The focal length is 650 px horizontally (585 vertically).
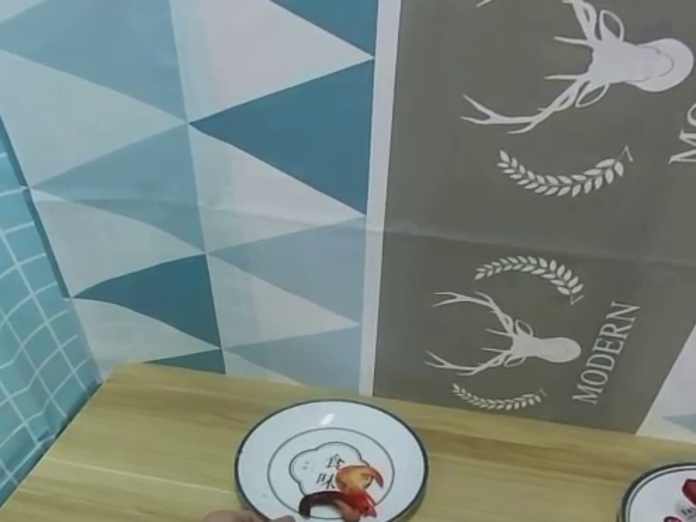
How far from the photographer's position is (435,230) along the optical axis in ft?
2.019

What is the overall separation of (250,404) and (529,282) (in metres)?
0.347

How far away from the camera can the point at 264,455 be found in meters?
0.670

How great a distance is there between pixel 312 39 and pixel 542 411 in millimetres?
492

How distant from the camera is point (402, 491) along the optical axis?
626 millimetres

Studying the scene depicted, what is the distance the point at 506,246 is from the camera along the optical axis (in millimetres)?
608

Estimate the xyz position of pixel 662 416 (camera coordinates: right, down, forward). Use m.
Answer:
(0.336, 0.185, 0.689)

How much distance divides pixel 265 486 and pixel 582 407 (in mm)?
358

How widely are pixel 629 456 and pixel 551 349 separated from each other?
16.2 centimetres

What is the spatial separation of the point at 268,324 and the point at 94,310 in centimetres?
20.7

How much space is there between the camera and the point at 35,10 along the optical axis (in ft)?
1.849

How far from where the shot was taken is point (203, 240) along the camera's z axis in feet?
2.260

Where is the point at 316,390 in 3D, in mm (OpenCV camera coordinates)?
(-37, 172, 765)

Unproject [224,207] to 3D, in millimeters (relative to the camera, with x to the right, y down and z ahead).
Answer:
(-122, -57, 652)

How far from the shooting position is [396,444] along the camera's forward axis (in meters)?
0.677

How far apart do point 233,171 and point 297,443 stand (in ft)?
1.049

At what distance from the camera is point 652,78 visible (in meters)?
0.502

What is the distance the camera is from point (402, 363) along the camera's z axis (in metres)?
0.733
